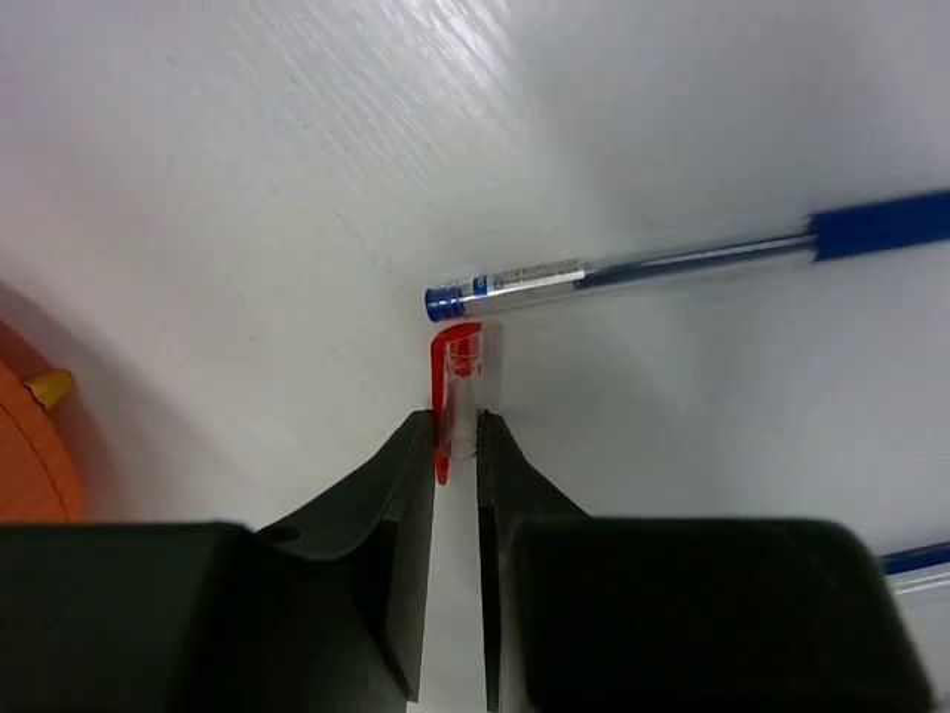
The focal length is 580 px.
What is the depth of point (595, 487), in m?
0.161
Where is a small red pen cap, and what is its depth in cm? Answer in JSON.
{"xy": [456, 345], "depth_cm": 14.0}
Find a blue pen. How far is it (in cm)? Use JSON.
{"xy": [918, 219], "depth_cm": 11.6}
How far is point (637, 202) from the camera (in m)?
0.126
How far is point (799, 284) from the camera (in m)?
0.129
